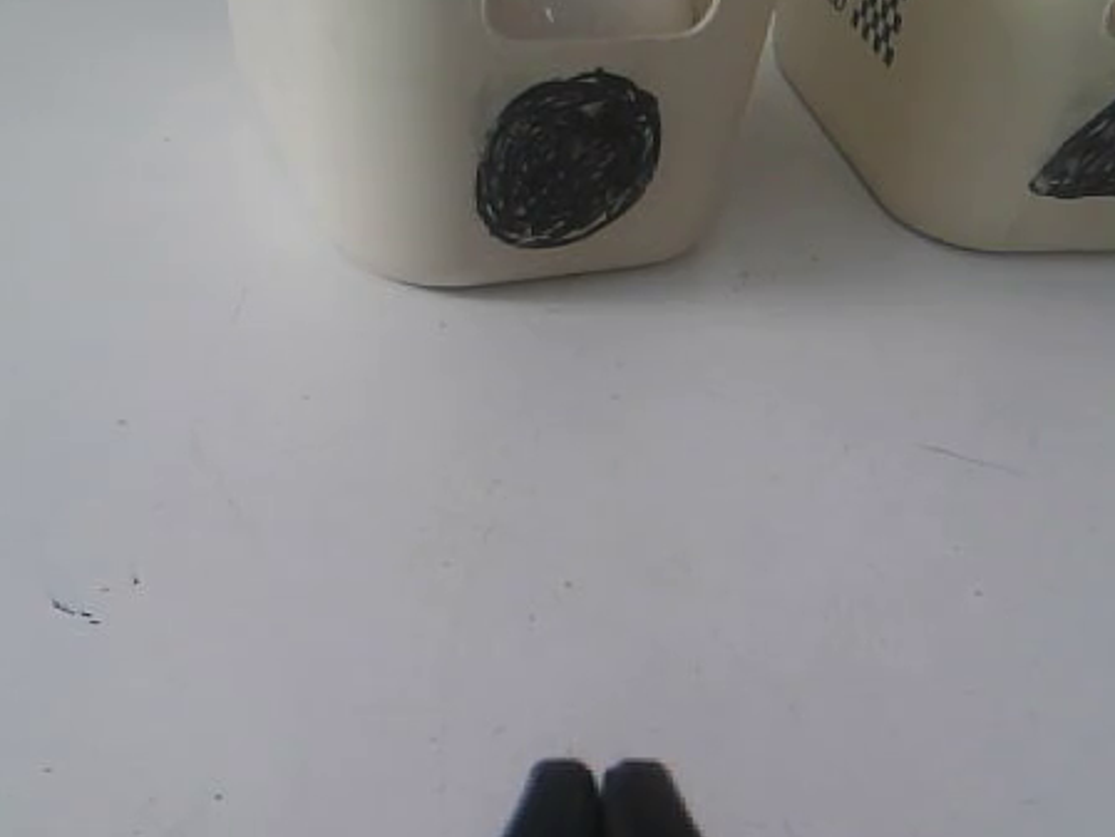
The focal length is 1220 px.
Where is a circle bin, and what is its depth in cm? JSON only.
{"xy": [468, 155], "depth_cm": 43.8}
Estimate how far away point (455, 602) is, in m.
0.35
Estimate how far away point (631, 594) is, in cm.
36.3
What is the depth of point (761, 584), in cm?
37.4
